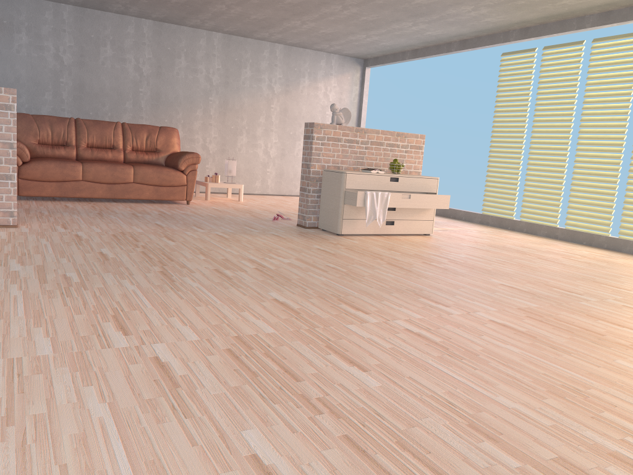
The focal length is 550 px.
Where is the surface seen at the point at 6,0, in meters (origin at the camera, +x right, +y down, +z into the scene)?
(-3.98, -3.04, 7.03)

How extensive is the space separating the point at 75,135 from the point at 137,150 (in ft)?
2.48

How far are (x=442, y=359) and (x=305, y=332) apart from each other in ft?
1.90

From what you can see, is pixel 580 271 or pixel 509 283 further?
pixel 580 271

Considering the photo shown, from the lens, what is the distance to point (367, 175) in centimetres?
524

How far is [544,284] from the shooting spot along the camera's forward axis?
3.71 m

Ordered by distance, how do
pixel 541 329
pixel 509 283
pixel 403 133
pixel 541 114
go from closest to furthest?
pixel 541 329 < pixel 509 283 < pixel 403 133 < pixel 541 114

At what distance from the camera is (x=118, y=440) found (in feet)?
4.52

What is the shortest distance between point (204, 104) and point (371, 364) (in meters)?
7.21

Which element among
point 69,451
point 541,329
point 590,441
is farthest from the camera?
point 541,329

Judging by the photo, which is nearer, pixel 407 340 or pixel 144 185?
pixel 407 340

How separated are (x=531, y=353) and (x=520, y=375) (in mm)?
298

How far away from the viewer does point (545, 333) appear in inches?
102

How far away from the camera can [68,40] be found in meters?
7.45

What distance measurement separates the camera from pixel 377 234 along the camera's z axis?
5.42 m

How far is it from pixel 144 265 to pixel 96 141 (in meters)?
4.14

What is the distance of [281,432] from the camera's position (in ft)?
4.87

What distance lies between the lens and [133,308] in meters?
2.46

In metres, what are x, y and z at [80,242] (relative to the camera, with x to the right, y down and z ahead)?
(-1.68, 0.03, 3.91)

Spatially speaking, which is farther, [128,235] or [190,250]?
[128,235]

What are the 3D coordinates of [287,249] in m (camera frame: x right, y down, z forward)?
(-0.22, 0.09, 4.27)

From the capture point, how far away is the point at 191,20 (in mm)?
7703

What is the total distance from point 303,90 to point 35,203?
490cm
